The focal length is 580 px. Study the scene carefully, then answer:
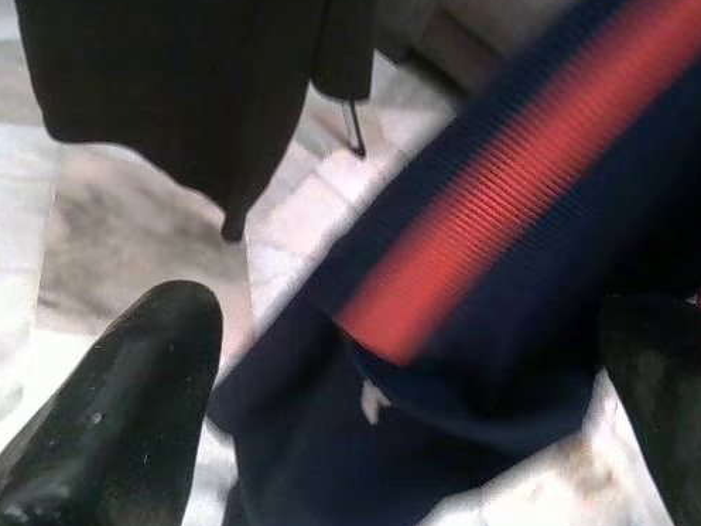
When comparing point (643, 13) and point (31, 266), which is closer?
point (643, 13)

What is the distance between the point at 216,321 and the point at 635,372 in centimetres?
6.7

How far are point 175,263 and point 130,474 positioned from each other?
0.874 metres

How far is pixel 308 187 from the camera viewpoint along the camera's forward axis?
42.50 inches

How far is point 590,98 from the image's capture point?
78 mm

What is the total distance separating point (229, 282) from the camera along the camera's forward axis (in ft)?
2.984

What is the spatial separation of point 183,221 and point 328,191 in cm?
28.1

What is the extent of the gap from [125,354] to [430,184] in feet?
0.158

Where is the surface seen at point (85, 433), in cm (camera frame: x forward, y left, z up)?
(5.9, 2.7, -1.8)

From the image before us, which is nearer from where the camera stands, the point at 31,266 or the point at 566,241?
the point at 566,241

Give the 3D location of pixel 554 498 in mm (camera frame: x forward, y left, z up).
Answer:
(934, -334, -385)

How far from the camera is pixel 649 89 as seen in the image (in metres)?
0.078

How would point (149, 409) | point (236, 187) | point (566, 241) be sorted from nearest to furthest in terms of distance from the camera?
point (149, 409) → point (566, 241) → point (236, 187)

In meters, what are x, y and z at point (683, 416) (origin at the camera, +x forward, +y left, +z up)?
(0.075, -0.044, -0.020)

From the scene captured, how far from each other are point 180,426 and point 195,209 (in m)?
0.930

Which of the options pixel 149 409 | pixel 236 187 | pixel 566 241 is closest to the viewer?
pixel 149 409

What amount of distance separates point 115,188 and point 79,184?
0.054 metres

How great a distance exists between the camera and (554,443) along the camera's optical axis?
0.320ft

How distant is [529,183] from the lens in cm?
8.2

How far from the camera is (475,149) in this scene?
0.083 meters

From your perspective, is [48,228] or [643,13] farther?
[48,228]

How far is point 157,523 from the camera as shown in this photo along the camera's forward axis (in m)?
0.068

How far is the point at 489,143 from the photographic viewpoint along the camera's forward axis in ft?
0.269
